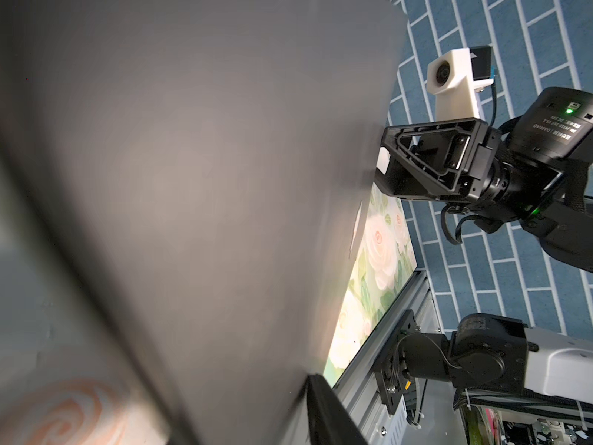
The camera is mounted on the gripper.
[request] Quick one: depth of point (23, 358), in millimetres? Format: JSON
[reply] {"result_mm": 89}
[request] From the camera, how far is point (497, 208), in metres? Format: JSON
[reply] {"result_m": 0.306}
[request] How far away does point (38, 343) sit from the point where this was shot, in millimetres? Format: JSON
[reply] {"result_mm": 94}
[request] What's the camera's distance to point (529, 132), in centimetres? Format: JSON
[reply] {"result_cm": 27.7}
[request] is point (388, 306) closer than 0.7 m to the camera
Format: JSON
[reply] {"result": true}
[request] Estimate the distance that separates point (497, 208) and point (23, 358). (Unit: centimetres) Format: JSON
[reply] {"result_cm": 40.5}
